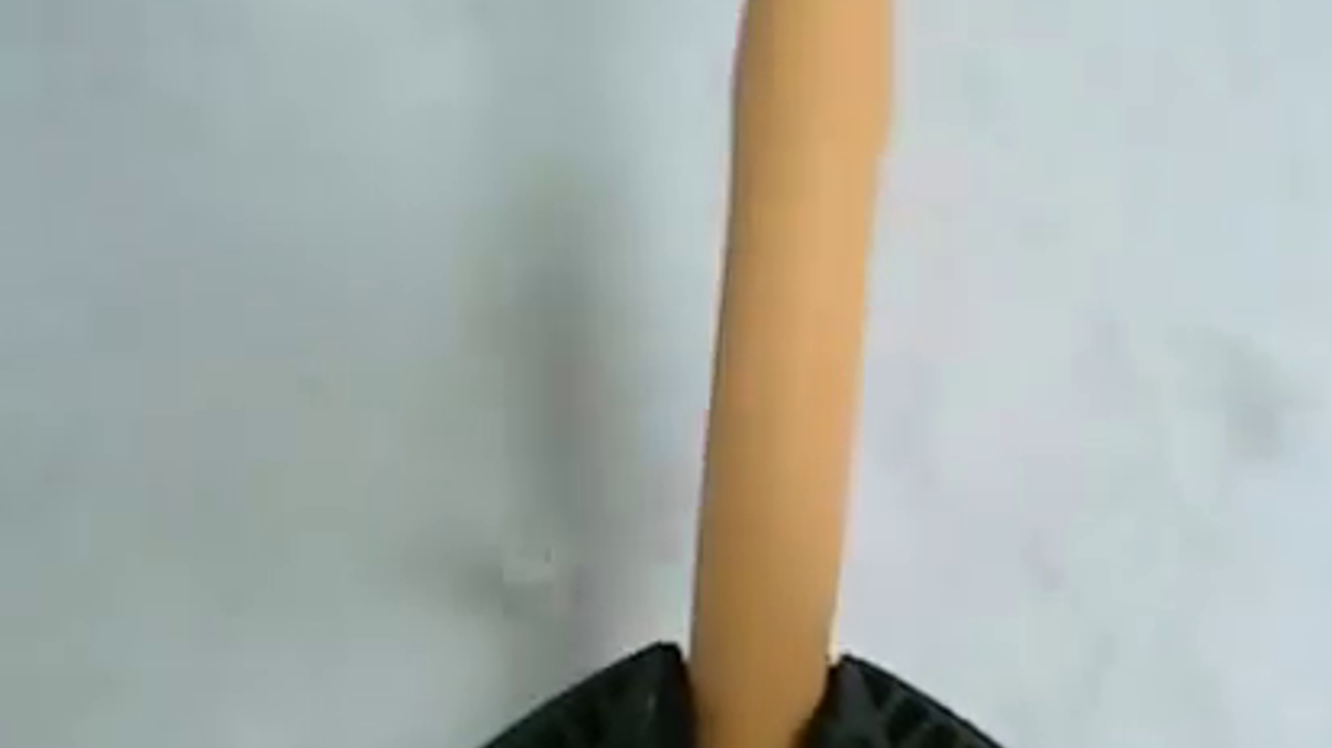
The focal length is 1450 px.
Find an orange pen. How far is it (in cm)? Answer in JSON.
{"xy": [788, 288], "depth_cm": 11.9}
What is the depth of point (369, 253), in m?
0.146
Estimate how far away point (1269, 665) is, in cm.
15.1
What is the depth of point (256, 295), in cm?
14.7
